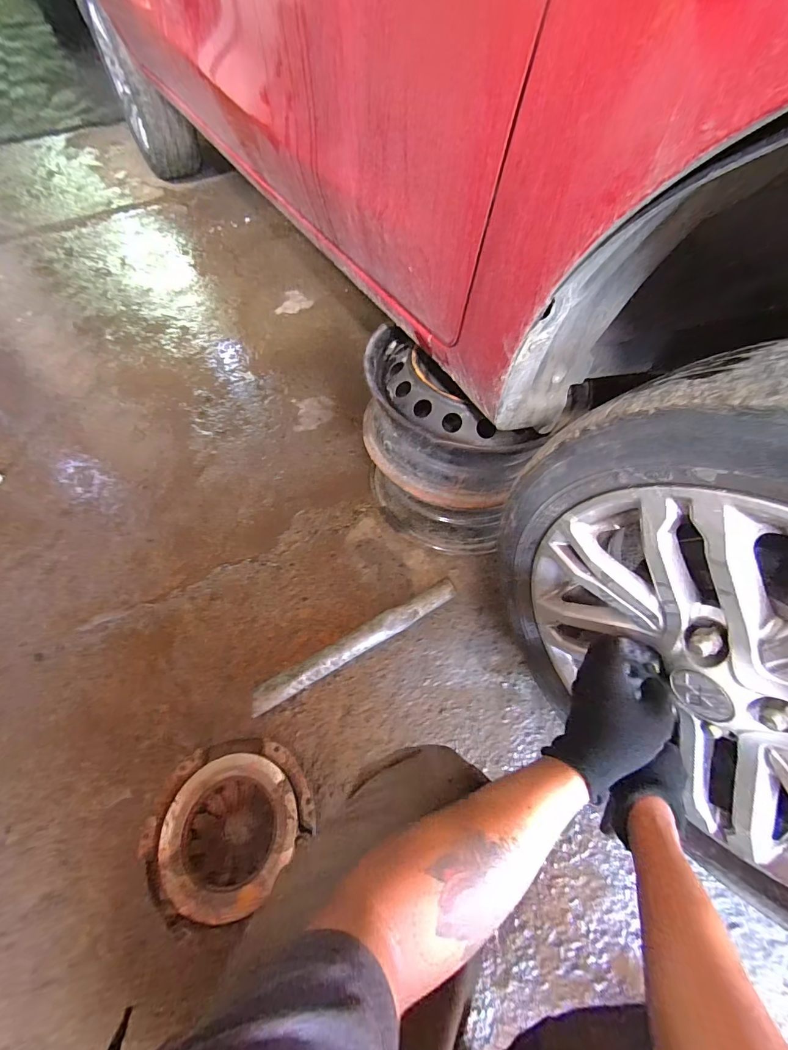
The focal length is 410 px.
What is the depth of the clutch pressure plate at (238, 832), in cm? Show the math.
Edge pixels: (227, 742), (227, 926)
Physical size: about 27.9 cm
Apparent size = 926 - 742 = 184 px
Depth = focal length * physical size / apparent size = 410 * 27.9 / 184 = 62.2 cm
